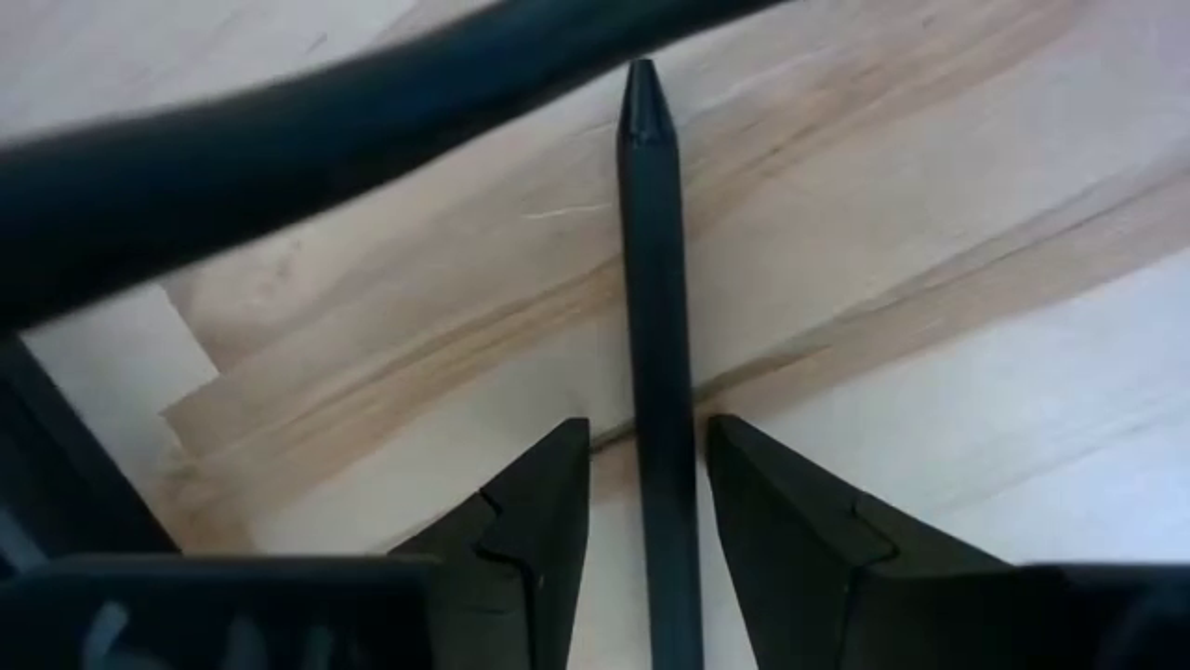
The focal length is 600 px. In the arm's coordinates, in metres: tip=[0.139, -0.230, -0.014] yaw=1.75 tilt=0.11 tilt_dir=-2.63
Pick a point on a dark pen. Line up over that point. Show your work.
Dark pen: pixel (651, 335)
Where the gripper would land: (655, 446)
Gap right in the picture ≈ -0.001 m
Gap up in the picture ≈ 0.022 m
Picture right, in the arm's axes = (cos(yaw), sin(yaw)) = (cos(1.75), sin(1.75)) = (-0.178, 0.984)
Picture up, in the arm's axes = (-sin(yaw), cos(yaw)) = (-0.984, -0.178)
Move = gap right · picture right + gap up · picture up = -0.001 · (-0.178, 0.984) + 0.022 · (-0.984, -0.178) = (-0.021, -0.005) m
New position = tip + move = (0.139, -0.230) + (-0.021, -0.005) = (0.118, -0.235) m
Distance to move = √((-0.021)² + (-0.005)²) = 0.022 m
Lined up before moving (within 0.02 m)? 0.022 ≥ 0.02, so no
